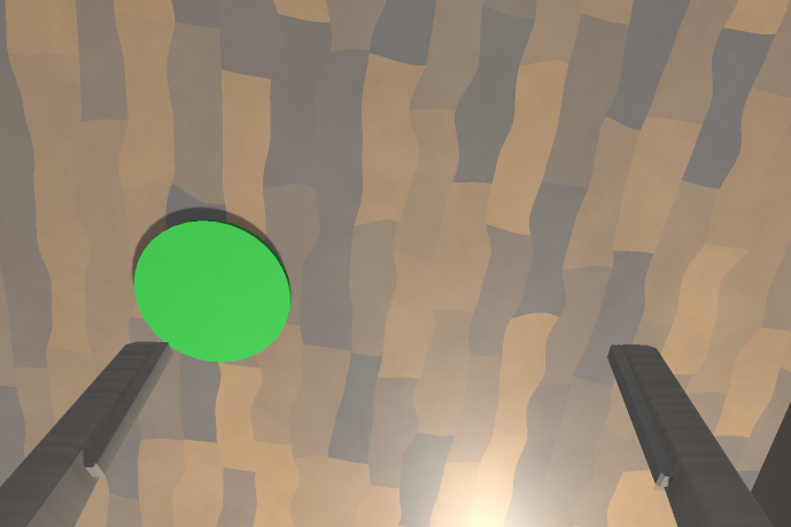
(1) The coaster at [212, 291]: still ahead of the fingertips after they advance 0.22 meters in the direction they face? True or false?
Solution: False
(2) Estimate the camera's range to pixel [762, 5].
Solution: ~0.246 meters
(3) How much space is there between your fingertips and pixel [95, 200]?
Solution: ~0.239 meters
